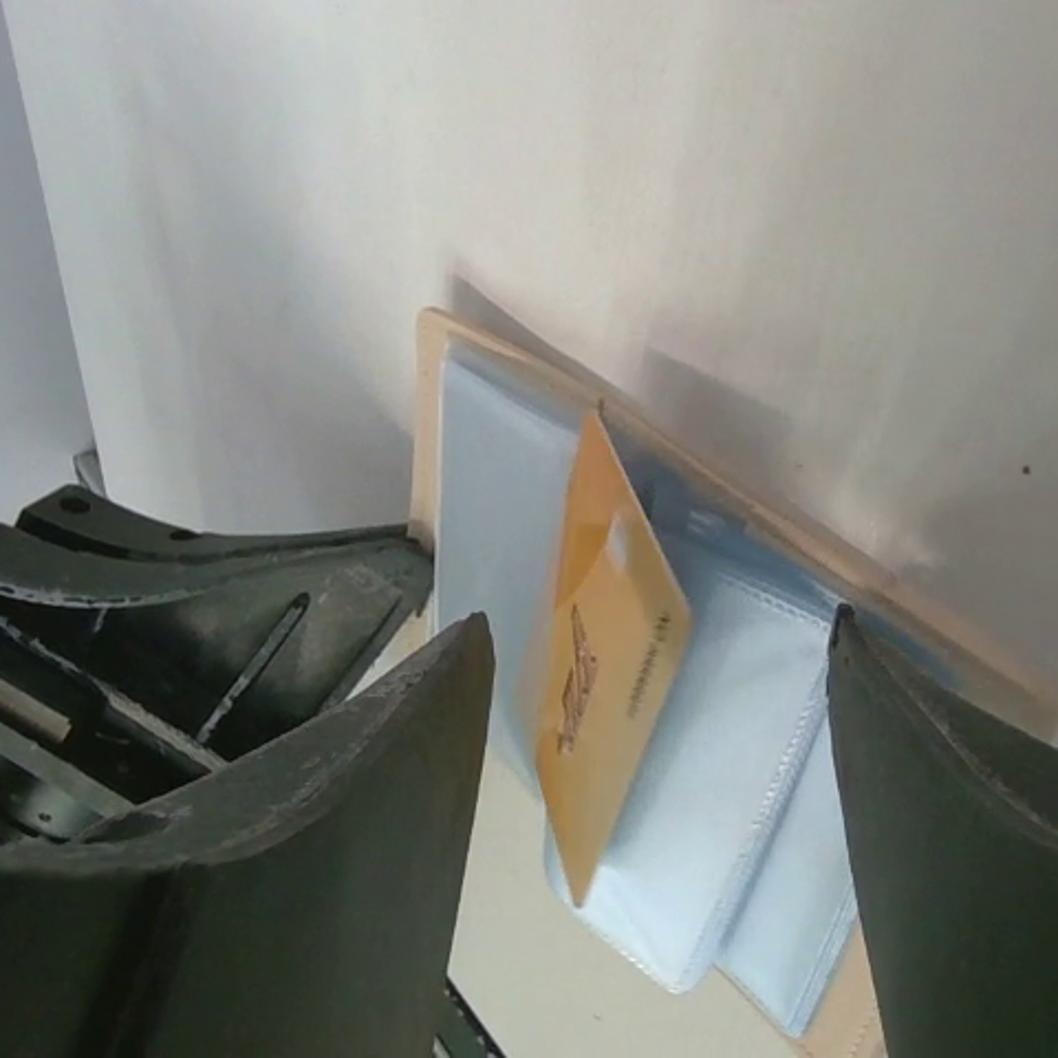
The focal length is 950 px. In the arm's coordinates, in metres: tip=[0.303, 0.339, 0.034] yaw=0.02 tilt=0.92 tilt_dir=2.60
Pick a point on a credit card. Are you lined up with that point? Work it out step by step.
Credit card: pixel (613, 653)
Going straight down, the gripper lands at: (684, 625)
Offset right in the picture ≈ -0.014 m
Offset up in the picture ≈ -0.012 m
Picture right, in the arm's axes = (cos(yaw), sin(yaw)) = (cos(0.02), sin(0.02)) = (1.000, 0.020)
Picture up, in the arm's axes = (-sin(yaw), cos(yaw)) = (-0.020, 1.000)
Move = offset right * picture right + offset up * picture up = -0.014 * (1.000, 0.020) + (-0.012) * (-0.020, 1.000) = (-0.014, -0.012) m
New position = tip + move = (0.303, 0.339) + (-0.014, -0.012) = (0.289, 0.327) m
Length of the move = sqrt((-0.014)^2 + (-0.012)^2) = 0.018 m
Lined up (within 0.02 m)? 0.018 < 0.02, so yes
